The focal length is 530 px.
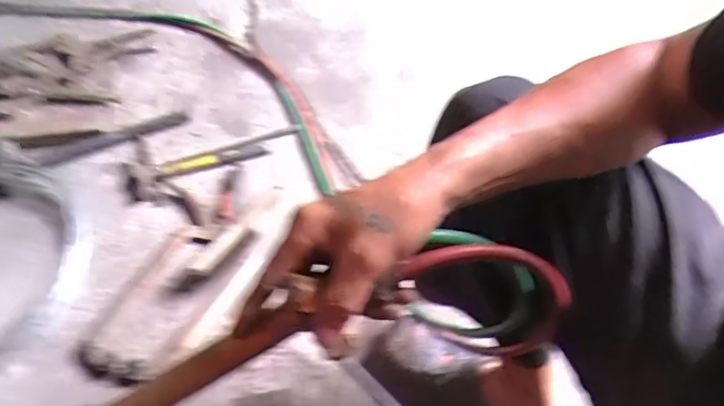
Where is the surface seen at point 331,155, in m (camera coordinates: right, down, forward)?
(-0.060, -0.093, 1.040)

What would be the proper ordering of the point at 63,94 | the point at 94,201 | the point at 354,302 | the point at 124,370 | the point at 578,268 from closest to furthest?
the point at 354,302 → the point at 578,268 → the point at 124,370 → the point at 94,201 → the point at 63,94

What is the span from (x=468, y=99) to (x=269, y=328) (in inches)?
12.01

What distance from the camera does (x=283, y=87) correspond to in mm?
1135

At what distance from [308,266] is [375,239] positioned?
0.067 m

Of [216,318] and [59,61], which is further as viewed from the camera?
[59,61]

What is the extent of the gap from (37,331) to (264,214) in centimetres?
38.9

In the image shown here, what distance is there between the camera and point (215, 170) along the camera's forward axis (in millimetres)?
989

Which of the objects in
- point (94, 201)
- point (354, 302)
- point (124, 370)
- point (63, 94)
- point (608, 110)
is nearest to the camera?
point (354, 302)

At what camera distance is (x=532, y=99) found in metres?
0.408

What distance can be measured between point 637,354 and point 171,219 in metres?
0.736

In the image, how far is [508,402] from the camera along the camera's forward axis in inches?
26.04

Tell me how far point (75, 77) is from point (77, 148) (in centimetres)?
15.2

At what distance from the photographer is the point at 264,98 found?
110.6cm

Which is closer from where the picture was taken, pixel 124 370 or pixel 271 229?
pixel 124 370

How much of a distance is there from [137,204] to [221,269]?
208 mm

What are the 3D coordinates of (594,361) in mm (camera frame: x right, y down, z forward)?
(202, 137, 459)

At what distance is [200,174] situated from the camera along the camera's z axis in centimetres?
98.0

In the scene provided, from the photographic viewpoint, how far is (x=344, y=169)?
1.037 metres

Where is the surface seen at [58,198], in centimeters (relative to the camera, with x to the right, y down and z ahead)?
(-53.5, -0.9, 93.6)

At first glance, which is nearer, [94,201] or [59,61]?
[94,201]

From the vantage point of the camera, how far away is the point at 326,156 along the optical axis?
103.5 centimetres

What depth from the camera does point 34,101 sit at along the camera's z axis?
1016mm
